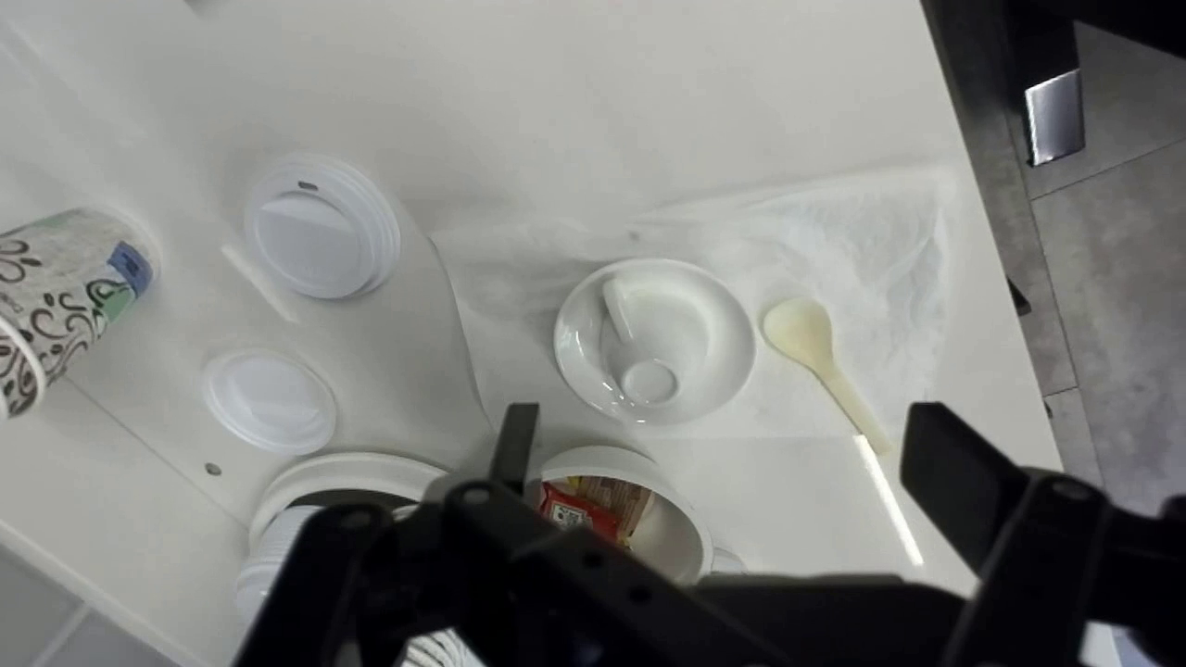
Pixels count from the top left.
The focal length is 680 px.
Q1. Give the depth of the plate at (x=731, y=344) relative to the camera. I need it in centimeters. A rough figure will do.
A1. 40 centimeters

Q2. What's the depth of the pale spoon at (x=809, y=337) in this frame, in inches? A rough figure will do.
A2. 15 inches

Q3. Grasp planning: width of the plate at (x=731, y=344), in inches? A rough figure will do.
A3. 5 inches

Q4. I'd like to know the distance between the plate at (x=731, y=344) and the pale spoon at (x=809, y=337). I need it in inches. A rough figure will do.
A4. 2 inches

